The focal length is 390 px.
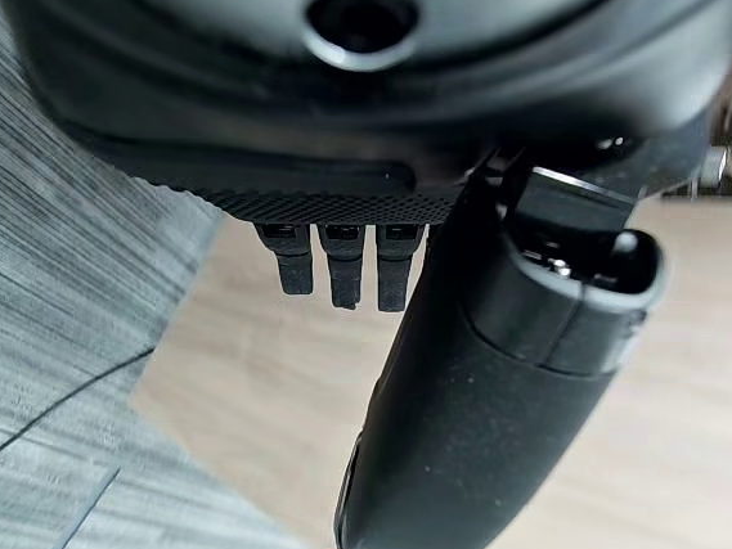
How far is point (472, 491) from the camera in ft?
0.206

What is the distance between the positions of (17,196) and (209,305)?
0.889 feet

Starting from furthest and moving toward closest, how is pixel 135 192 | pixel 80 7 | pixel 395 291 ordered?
pixel 135 192 > pixel 395 291 > pixel 80 7

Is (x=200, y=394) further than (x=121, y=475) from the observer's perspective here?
No

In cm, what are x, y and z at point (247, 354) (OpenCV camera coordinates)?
(-14.7, 10.0, 48.2)

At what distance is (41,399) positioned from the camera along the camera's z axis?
1.881 feet

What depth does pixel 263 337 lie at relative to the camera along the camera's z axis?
48.0cm

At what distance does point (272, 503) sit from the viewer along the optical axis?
1.214ft

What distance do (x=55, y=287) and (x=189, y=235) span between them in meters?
0.202

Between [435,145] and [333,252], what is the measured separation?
0.114 meters

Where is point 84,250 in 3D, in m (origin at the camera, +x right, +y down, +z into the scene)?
(-0.410, -0.034, 0.586)

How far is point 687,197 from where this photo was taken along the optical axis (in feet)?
0.954

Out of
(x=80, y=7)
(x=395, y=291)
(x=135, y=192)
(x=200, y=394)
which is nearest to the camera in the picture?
(x=80, y=7)

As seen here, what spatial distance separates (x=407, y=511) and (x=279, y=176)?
61 mm

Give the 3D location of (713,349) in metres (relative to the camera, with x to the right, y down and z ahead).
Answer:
(0.228, 0.049, 0.245)

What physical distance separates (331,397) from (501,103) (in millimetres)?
375

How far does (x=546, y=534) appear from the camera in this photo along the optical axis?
0.248 meters

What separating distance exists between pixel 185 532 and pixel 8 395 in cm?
44.2

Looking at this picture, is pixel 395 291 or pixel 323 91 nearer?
pixel 323 91

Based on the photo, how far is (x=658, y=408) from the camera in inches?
9.73

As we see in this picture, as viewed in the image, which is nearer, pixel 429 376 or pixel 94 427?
pixel 429 376

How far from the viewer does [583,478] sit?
251 mm

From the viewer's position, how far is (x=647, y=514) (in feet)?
0.745
